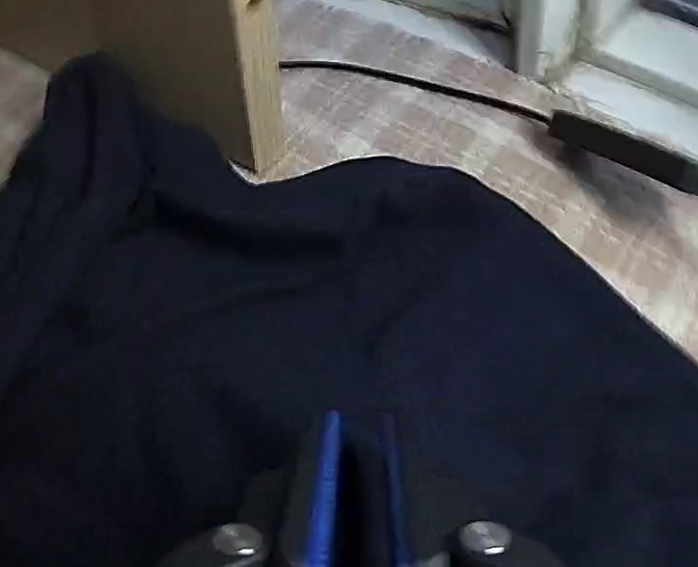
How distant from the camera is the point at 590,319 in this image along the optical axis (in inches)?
7.88

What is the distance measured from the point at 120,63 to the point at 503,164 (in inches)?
7.83

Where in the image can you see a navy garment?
(185,360)

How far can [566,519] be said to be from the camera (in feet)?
0.513

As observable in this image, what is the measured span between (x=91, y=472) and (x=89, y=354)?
46 mm

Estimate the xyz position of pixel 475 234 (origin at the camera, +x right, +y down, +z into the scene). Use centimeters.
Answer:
(4.7, -1.8, 21.7)

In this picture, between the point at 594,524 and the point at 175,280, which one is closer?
the point at 594,524

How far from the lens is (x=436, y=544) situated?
7.4 centimetres

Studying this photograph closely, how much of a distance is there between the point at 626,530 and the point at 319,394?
104 mm

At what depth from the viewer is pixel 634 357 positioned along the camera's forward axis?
0.189 meters

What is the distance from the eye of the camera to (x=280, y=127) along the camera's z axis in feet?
0.876

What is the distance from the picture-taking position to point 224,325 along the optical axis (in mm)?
207

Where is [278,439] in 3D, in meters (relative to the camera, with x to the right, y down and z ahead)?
(-0.022, 0.047, 0.178)

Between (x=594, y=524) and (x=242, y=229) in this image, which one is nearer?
(x=594, y=524)

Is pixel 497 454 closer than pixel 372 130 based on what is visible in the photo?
Yes

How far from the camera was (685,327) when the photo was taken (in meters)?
0.199

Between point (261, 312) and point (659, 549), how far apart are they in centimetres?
15.3

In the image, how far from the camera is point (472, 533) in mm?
75

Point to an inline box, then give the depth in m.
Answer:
[629, 148], 0.228 m
